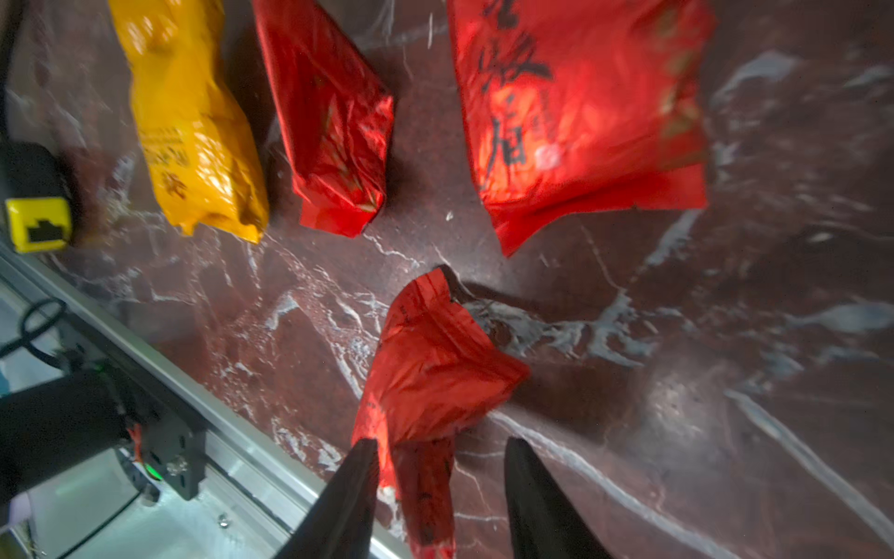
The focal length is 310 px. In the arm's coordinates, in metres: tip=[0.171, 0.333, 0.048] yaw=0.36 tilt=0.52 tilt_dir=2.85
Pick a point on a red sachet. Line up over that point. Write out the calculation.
Red sachet: at (435, 367)
Where the gripper would land: (479, 392)
Offset right in the image ~ -0.002 m
Offset up in the image ~ 0.025 m
Image right, in the arm's axes = (cos(yaw), sin(yaw)) = (cos(0.36), sin(0.36)) = (0.936, 0.352)
Image up, in the arm's axes = (-sin(yaw), cos(yaw)) = (-0.352, 0.936)
Move = offset right * image right + offset up * image up = -0.002 * (0.936, 0.352) + 0.025 * (-0.352, 0.936) = (-0.011, 0.023) m
Goal = tip + move = (0.171, 0.333) + (-0.011, 0.023) = (0.160, 0.356) m
Length of the move = sqrt((-0.011)**2 + 0.023**2) = 0.025 m
Already lined up (within 0.02 m)? 0.025 >= 0.02, so no
